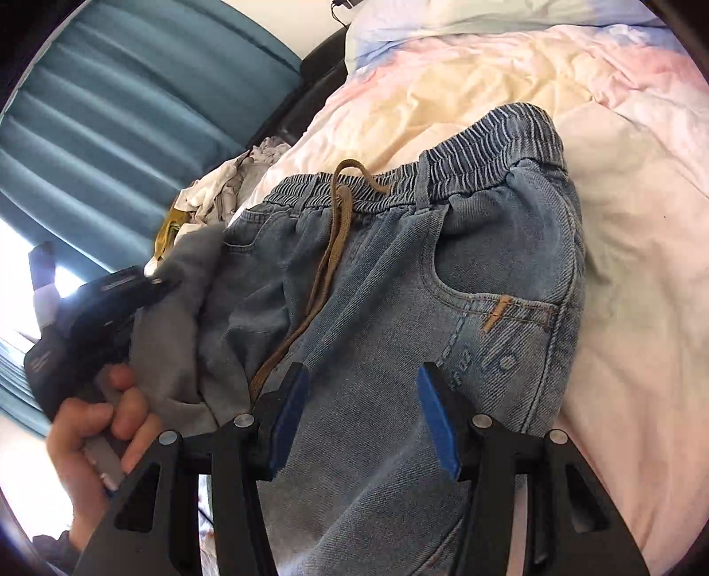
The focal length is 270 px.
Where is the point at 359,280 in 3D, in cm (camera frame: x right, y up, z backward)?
(-0.1, 1.1, -18.6)

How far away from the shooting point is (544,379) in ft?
0.279

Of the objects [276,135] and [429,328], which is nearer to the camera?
[429,328]

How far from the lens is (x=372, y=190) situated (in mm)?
230

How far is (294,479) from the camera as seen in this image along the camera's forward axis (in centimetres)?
15.1

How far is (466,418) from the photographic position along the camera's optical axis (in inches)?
3.07

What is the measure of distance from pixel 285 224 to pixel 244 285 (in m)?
0.077

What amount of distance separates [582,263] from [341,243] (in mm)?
175

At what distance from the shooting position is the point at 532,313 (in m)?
0.094

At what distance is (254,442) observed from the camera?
71 millimetres

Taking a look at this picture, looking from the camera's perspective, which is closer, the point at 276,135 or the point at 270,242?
the point at 270,242

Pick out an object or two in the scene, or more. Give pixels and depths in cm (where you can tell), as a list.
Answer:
- jeans (488, 248): 15.3 cm
- bed (620, 200)

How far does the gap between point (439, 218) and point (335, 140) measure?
25.6 centimetres

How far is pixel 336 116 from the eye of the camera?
1.166ft

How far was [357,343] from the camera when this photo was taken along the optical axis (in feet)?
0.572

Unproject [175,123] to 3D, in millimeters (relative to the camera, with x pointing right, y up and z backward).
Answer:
(-931, 876, -915)

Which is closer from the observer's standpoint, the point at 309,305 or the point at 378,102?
the point at 309,305

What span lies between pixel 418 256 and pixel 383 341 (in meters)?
0.060
